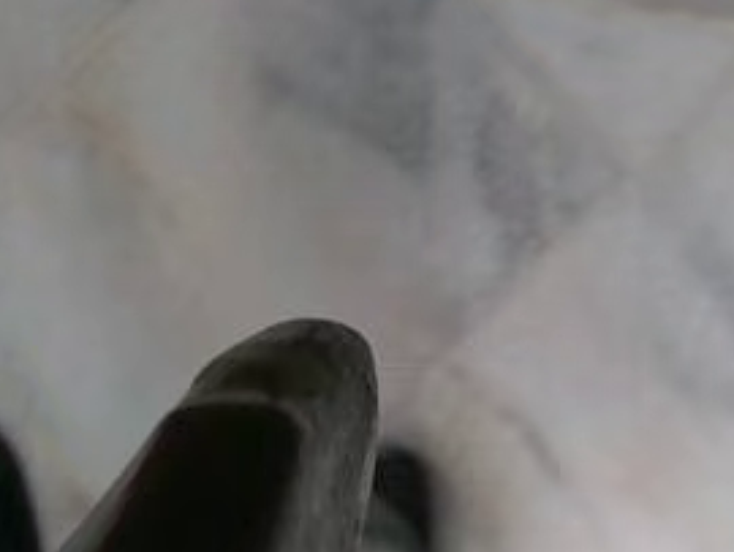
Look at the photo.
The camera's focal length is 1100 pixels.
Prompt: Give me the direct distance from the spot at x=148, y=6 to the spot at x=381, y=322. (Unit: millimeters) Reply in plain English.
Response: Straight-line distance, the spot at x=148, y=6 to the spot at x=381, y=322: 233 mm.

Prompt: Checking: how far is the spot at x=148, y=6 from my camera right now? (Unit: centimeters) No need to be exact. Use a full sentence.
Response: The spot at x=148, y=6 lies at roughly 68 cm from the camera.

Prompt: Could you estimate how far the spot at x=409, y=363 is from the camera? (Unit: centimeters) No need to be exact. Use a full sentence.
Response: The spot at x=409, y=363 has a depth from the camera of 65 cm.

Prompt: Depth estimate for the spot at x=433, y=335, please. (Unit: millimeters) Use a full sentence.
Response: The spot at x=433, y=335 lies at roughly 646 mm from the camera.

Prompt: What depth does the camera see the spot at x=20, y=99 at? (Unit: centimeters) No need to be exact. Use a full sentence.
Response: The range from the camera to the spot at x=20, y=99 is 69 cm.

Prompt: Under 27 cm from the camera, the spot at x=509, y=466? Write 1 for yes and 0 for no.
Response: 0

